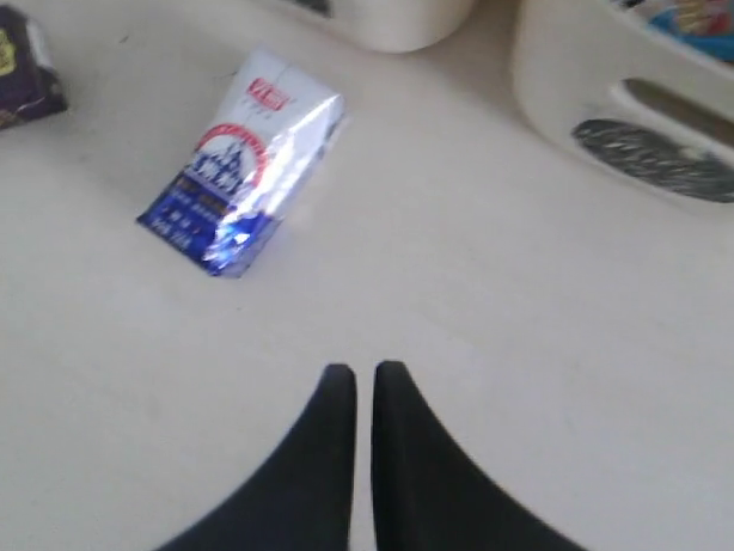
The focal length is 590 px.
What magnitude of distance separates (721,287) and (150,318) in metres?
0.28

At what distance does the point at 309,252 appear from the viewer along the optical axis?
0.983 feet

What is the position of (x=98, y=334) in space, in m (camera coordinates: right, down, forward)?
(-0.138, 0.030, 0.307)

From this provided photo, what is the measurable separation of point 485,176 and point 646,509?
172 millimetres

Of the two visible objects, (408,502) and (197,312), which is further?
(197,312)

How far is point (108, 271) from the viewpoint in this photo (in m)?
0.31

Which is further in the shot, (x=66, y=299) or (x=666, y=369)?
(x=66, y=299)

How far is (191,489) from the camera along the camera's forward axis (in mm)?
299

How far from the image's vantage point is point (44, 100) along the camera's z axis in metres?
0.30

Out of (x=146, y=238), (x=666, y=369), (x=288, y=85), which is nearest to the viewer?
(x=288, y=85)

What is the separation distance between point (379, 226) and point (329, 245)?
2.7 centimetres

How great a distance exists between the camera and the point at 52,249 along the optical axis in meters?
0.31

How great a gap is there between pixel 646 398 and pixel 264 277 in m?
0.19

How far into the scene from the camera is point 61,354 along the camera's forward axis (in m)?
0.31

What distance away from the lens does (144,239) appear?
1.009 ft

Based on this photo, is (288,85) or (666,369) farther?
(666,369)

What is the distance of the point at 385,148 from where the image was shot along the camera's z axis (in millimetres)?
299

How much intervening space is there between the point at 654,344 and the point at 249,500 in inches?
10.13

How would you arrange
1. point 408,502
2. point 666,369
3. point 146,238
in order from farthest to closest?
point 146,238 > point 666,369 > point 408,502

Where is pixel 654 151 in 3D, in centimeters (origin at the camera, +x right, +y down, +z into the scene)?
(11.2, -4.8, 22.8)

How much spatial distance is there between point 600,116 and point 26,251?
0.939 ft

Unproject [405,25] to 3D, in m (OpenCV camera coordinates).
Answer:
(0.017, -0.112, 0.260)

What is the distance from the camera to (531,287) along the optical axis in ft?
0.95
